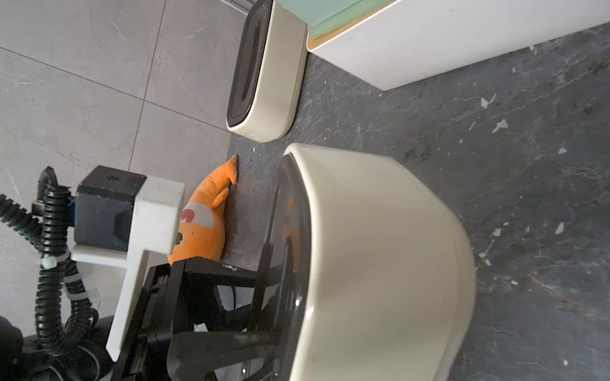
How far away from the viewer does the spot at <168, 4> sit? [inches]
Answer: Roughly 30.0 in from the viewpoint.
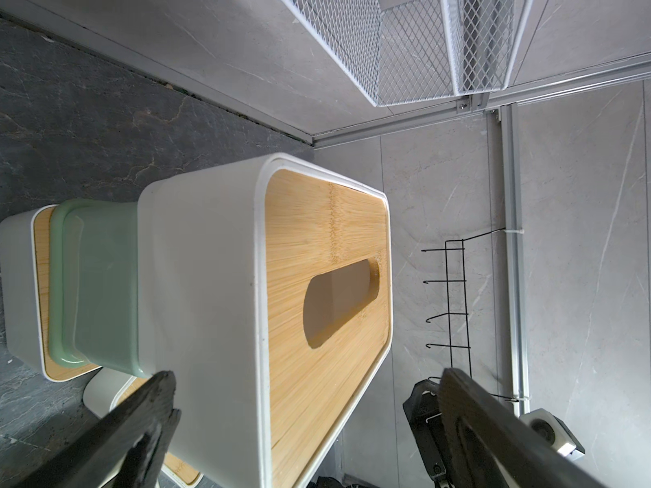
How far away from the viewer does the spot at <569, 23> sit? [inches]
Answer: Roughly 15.8 in from the viewpoint.
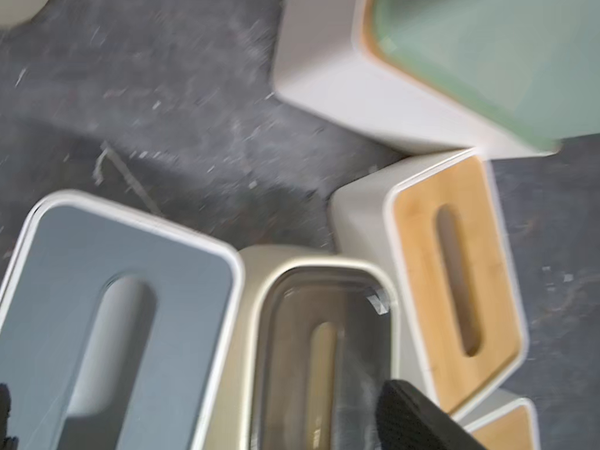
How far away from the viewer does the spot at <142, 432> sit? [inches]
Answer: Roughly 7.8 in from the viewpoint.
